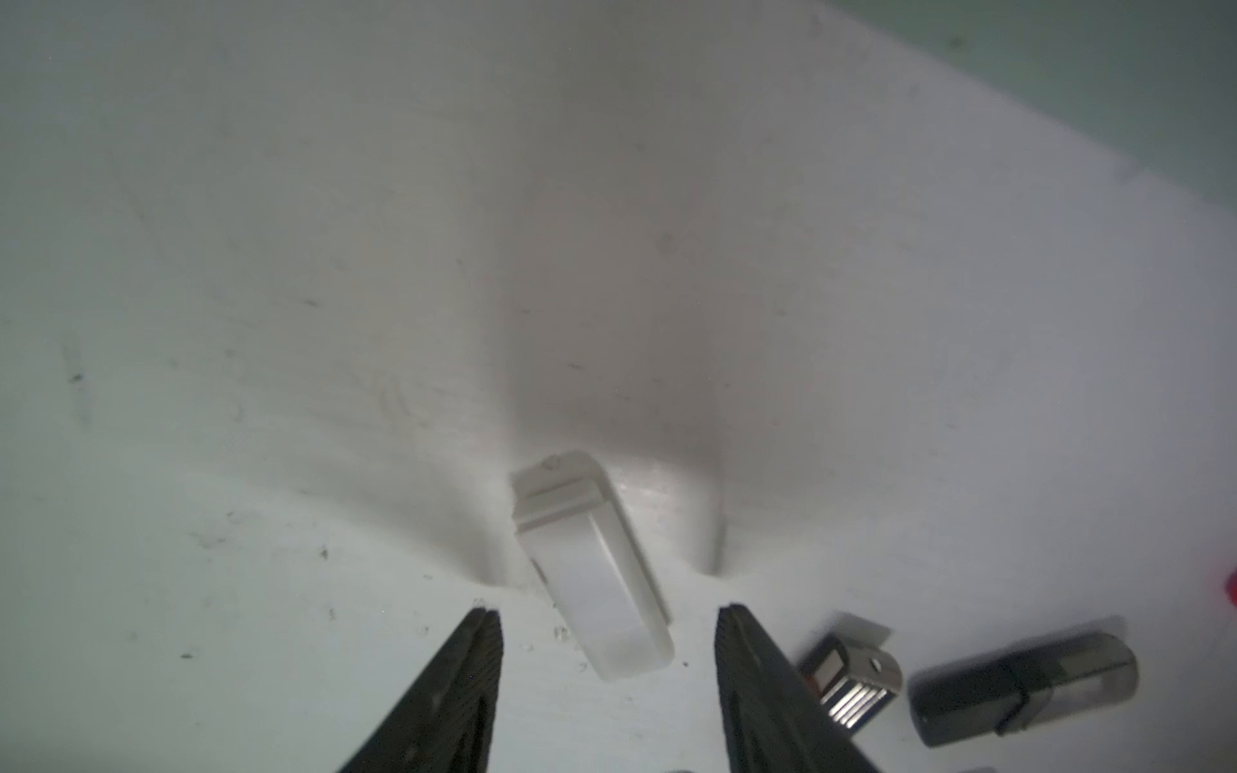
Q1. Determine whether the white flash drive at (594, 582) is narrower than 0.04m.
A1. Yes

